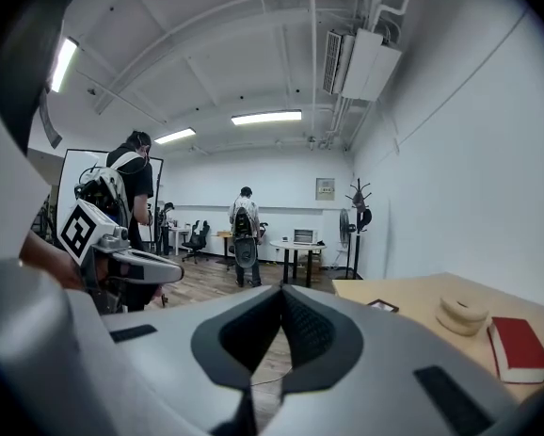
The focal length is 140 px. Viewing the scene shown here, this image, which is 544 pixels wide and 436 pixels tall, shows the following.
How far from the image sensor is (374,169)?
79.65 inches

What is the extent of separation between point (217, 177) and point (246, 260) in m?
2.785

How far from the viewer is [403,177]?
1.261m

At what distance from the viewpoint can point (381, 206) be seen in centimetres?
181.1

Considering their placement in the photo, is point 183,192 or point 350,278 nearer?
point 350,278

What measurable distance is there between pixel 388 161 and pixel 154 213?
295.7 cm

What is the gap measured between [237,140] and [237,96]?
1237 mm

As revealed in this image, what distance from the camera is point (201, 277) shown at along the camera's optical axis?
2.414m

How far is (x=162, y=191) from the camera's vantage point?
435.0cm

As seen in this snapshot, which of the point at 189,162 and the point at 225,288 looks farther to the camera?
the point at 189,162

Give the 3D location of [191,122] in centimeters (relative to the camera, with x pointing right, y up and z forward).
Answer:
(-192.9, 222.6, 276.1)

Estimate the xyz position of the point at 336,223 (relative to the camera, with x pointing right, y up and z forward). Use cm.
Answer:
(153.6, -13.8, 319.1)

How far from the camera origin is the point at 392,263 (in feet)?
4.675

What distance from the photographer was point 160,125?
275.1 centimetres

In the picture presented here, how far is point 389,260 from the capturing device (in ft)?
4.985

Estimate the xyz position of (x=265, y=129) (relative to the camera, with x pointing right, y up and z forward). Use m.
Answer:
(-0.164, 2.064, 2.999)

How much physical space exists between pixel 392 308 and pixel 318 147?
11.880 feet

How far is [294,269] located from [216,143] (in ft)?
12.296

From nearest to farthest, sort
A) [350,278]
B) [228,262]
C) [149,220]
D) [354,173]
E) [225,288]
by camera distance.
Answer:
[149,220] → [225,288] → [350,278] → [354,173] → [228,262]

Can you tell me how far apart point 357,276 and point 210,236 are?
3.827 metres

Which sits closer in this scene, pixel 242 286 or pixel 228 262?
pixel 242 286

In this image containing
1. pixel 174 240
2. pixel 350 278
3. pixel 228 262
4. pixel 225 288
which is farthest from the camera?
pixel 174 240

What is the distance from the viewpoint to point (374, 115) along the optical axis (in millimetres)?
1749
